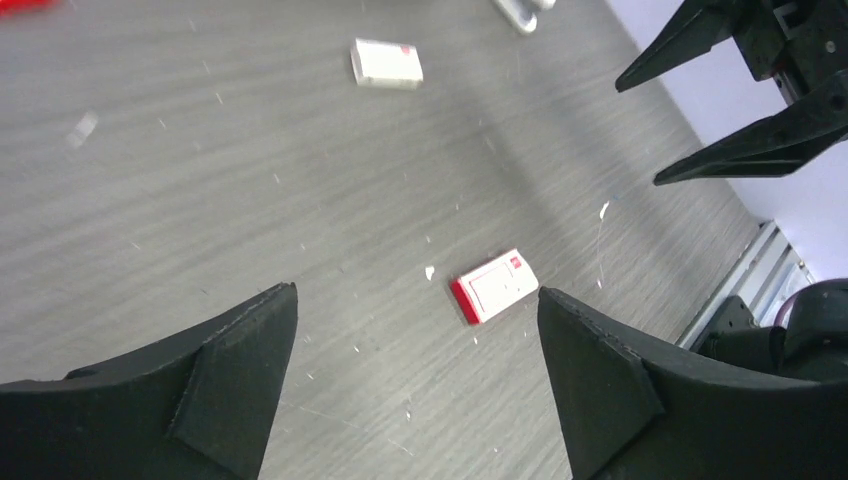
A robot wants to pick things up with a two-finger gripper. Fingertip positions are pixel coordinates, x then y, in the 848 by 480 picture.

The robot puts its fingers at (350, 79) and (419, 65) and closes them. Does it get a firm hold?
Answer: Yes

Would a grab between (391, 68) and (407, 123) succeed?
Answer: No

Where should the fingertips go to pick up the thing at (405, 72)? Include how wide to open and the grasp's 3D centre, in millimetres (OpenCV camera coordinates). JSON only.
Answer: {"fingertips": [[368, 35], [372, 102]], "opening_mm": 76, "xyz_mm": [-47, -155, 382]}

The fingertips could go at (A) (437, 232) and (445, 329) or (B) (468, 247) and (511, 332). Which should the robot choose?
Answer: B

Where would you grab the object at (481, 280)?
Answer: [[475, 255], [510, 319]]

